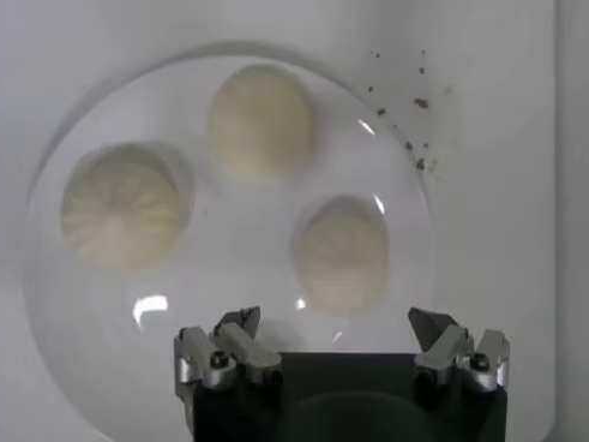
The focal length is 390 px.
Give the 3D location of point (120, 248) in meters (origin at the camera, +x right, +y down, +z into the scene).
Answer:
(-0.112, 0.017, 0.260)

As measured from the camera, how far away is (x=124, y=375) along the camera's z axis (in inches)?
12.17

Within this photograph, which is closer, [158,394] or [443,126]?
[158,394]

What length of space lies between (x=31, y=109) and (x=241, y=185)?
0.16m

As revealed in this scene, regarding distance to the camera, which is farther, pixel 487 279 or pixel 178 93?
pixel 487 279

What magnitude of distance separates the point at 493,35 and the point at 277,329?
335 mm

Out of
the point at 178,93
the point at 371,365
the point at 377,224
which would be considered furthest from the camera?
the point at 377,224

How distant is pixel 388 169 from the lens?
32.7cm

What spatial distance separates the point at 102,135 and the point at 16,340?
0.17m

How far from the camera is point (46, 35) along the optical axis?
11.76 inches

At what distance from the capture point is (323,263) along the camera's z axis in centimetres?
33.3

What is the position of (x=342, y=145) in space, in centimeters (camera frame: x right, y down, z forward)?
(4.0, -6.2, 32.4)

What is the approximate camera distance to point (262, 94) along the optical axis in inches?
12.03

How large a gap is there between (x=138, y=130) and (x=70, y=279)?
0.396 ft

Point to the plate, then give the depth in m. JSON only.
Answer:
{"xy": [85, 336], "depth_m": 0.303}

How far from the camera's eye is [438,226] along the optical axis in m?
0.35

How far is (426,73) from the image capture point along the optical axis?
1.145ft

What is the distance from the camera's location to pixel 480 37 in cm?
35.6
